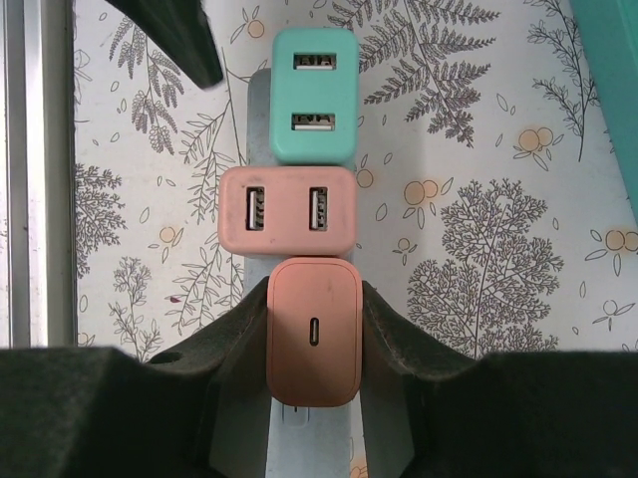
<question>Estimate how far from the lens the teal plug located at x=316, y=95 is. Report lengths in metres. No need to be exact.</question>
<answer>The teal plug located at x=316, y=95 sits about 0.11 metres away.</answer>
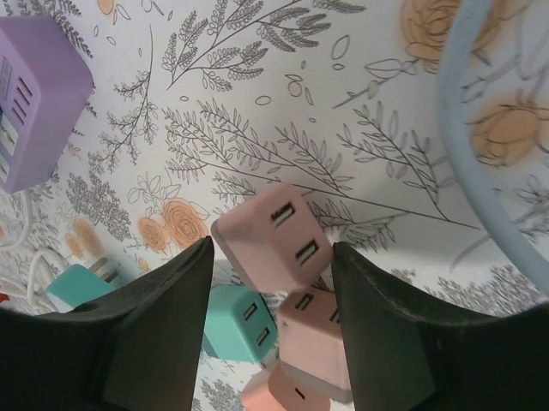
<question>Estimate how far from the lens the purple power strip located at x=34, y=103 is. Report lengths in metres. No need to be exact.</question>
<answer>The purple power strip located at x=34, y=103 sits about 0.19 metres away.</answer>
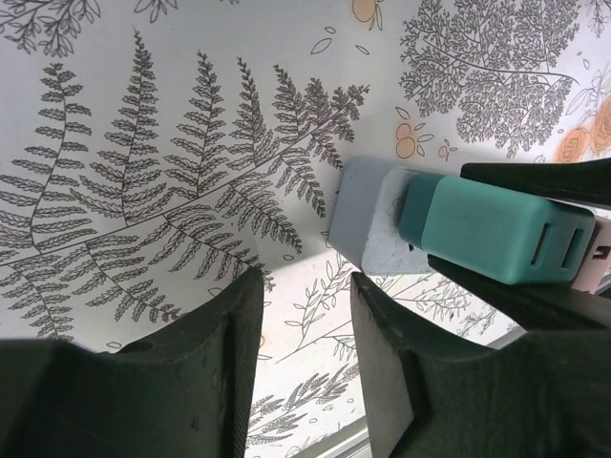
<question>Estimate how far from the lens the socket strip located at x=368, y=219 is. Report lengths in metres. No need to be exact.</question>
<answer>The socket strip located at x=368, y=219 sits about 0.14 metres away.</answer>
